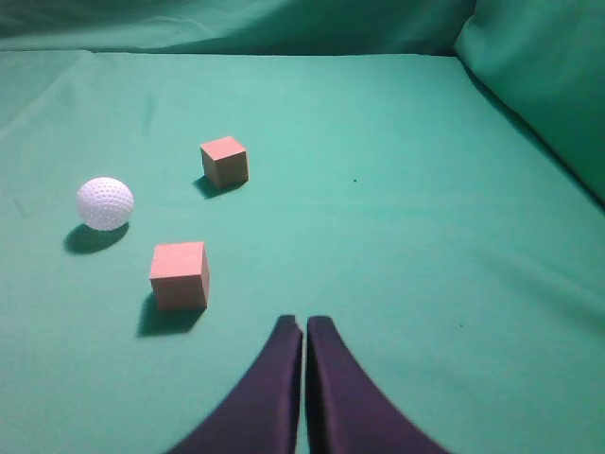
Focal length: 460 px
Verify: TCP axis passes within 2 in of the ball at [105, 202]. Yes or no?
No.
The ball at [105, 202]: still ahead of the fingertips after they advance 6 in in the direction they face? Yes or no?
Yes.
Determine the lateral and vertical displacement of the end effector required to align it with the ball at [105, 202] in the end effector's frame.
5.3 in left, then 2.3 in down.
